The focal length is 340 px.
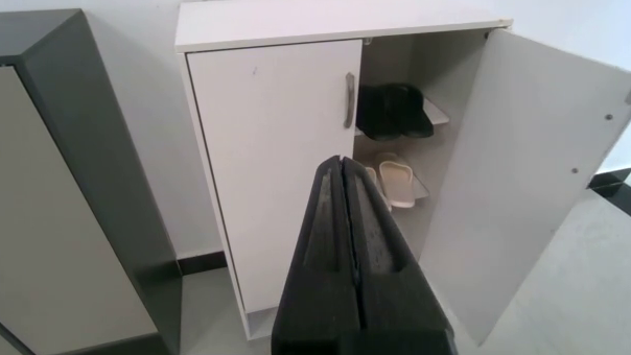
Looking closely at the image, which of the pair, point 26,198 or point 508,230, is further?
point 508,230

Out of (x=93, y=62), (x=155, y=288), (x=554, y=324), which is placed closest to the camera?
(x=93, y=62)

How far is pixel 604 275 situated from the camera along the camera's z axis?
1263 mm

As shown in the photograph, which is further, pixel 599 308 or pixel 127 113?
pixel 599 308

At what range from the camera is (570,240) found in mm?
1365

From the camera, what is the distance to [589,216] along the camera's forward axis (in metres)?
1.459

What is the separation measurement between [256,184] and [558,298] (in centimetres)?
119.3

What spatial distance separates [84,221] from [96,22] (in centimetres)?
38.2

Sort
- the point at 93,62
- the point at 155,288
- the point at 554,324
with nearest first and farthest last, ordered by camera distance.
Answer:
1. the point at 93,62
2. the point at 155,288
3. the point at 554,324

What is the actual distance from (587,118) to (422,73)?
1.223 ft

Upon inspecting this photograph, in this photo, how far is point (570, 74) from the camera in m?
0.521

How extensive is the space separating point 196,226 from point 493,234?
0.783m

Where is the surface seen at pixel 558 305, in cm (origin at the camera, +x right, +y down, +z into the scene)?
(84.1, 44.3, 116.5)

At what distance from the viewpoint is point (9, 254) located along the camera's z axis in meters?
0.567

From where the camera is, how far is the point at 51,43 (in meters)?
0.494

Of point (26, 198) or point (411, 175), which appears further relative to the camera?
point (411, 175)

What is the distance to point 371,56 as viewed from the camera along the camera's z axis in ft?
2.716

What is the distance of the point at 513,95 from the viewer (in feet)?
1.992

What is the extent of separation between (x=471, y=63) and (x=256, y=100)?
1.416 ft

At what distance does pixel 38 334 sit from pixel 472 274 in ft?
3.175

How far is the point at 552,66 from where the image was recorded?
0.541 metres

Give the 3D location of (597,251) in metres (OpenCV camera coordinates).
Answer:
(1.113, 0.292, 1.337)

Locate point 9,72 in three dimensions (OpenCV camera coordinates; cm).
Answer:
(-37.8, -13.0, 42.0)
